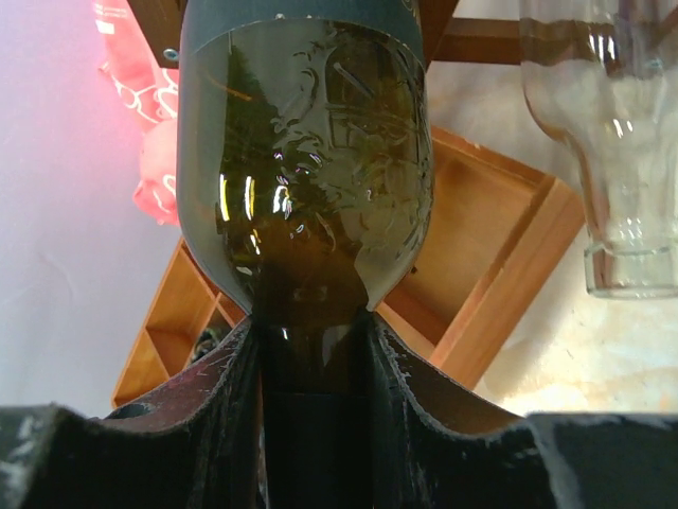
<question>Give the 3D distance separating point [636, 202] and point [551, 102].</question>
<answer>4.6 cm.</answer>
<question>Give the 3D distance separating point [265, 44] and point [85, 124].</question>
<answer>39.0 cm.</answer>
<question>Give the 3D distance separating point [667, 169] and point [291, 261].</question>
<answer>11.7 cm.</answer>
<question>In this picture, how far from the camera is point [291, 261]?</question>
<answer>10.8 cm.</answer>
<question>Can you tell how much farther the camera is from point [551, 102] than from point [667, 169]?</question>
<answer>2.4 cm.</answer>
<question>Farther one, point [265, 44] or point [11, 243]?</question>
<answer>Point [11, 243].</answer>
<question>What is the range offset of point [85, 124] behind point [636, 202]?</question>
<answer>27.9 cm.</answer>
